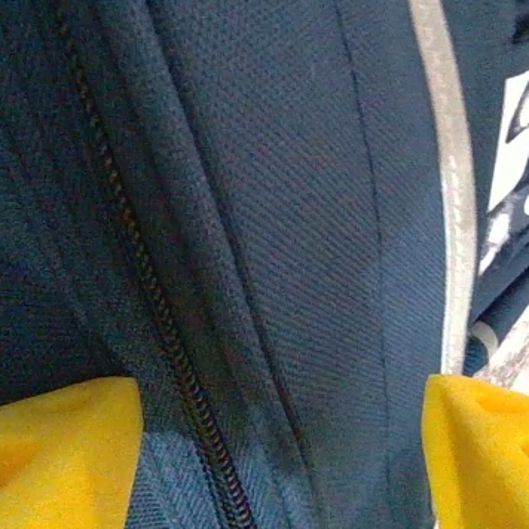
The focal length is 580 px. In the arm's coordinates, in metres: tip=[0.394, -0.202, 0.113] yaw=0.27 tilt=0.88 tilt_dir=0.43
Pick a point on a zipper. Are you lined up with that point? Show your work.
Zipper: pixel (229, 495)
Where the gripper would land, going straight down: (273, 403)
Gap right in the image ≈ -0.009 m
Gap up in the image ≈ -0.014 m
Image right, in the arm's axes = (cos(yaw), sin(yaw)) = (cos(0.27), sin(0.27)) = (0.964, 0.267)
Image up, in the arm's axes = (-sin(yaw), cos(yaw)) = (-0.267, 0.964)
Move = gap right * image right + gap up * image up = -0.009 * (0.964, 0.267) + (-0.014) * (-0.267, 0.964) = (-0.005, -0.016) m
New position = tip + move = (0.394, -0.202) + (-0.005, -0.016) = (0.389, -0.218) m
Length of the move = sqrt((-0.005)^2 + (-0.016)^2) = 0.017 m
Lined up (within 0.02 m)? 0.017 < 0.02, so yes
